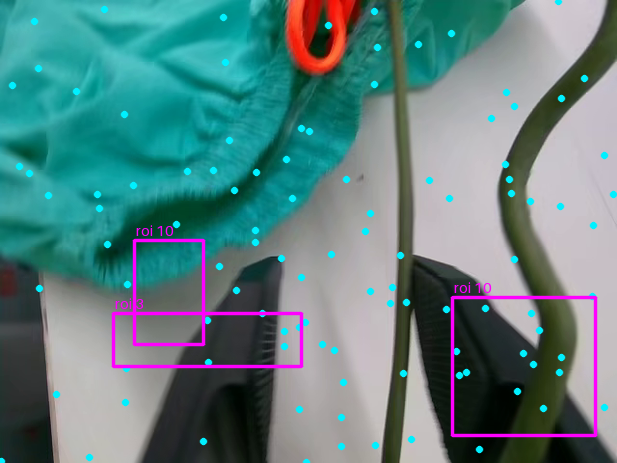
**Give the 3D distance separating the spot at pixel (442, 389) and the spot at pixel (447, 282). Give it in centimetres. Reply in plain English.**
The direct distance between the spot at pixel (442, 389) and the spot at pixel (447, 282) works out to 2.1 cm.

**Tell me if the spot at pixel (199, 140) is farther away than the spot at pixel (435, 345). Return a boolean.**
True

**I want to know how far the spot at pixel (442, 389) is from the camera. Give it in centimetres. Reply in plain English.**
From the viewpoint of this photo, the spot at pixel (442, 389) is 7.4 cm away.

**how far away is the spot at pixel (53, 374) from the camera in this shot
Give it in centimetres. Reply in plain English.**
The distance between the camera and the spot at pixel (53, 374) comes out to 14.0 cm.

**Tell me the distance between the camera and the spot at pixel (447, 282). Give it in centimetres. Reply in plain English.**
The spot at pixel (447, 282) has a depth from the camera of 7.6 cm.

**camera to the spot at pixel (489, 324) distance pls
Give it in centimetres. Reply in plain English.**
The spot at pixel (489, 324) lies at roughly 6.7 cm from the camera.

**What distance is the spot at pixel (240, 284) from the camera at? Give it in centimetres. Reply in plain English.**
The distance from the camera to the spot at pixel (240, 284) is 7.9 cm.

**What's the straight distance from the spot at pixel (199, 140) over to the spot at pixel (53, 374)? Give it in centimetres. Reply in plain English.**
The spot at pixel (53, 374) lies at a distance from the spot at pixel (199, 140) of about 10.3 cm.

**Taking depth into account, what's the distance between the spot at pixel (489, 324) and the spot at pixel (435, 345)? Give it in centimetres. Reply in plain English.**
The direct distance between the spot at pixel (489, 324) and the spot at pixel (435, 345) works out to 1.4 cm.

